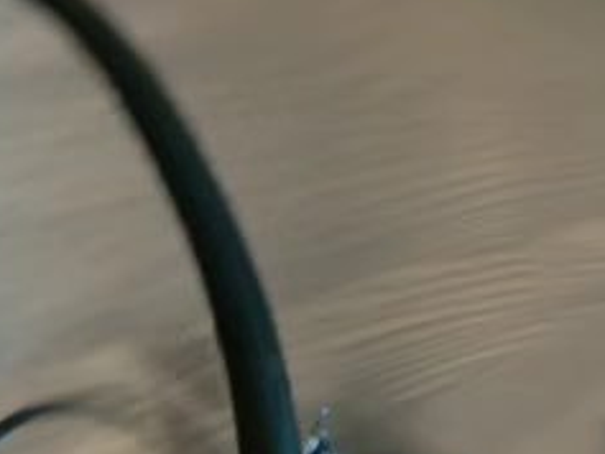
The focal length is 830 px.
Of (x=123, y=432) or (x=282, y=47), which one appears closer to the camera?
(x=123, y=432)

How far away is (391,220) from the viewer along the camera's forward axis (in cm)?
46.0

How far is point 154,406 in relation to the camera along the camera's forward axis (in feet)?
1.079

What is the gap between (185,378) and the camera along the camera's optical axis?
1.119ft

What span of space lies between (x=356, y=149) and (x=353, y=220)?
0.038 m

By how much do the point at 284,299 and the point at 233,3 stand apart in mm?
138

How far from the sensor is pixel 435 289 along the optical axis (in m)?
0.490

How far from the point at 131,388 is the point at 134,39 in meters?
0.138

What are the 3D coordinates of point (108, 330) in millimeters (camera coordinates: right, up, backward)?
(-73, -39, -314)

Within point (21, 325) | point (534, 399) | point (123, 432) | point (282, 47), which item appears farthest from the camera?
point (534, 399)

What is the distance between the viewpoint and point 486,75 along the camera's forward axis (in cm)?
55.5

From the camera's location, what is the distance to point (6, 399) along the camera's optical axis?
28.2 cm

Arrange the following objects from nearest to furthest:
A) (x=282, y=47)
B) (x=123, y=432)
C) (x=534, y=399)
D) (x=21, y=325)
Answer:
(x=21, y=325)
(x=123, y=432)
(x=282, y=47)
(x=534, y=399)

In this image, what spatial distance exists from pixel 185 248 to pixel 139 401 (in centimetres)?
6.4

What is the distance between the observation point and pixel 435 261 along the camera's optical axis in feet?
1.615

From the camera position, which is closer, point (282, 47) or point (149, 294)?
point (149, 294)

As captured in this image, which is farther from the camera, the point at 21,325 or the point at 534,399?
the point at 534,399

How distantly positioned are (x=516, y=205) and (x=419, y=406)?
0.177 metres

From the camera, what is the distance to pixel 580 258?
651 millimetres

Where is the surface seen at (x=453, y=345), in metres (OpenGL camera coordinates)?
(0.090, -0.071, -0.501)

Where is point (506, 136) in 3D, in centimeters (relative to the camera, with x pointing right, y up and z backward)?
(14.0, 6.3, -57.1)

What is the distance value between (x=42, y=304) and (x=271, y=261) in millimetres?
121

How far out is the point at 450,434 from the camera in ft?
1.614
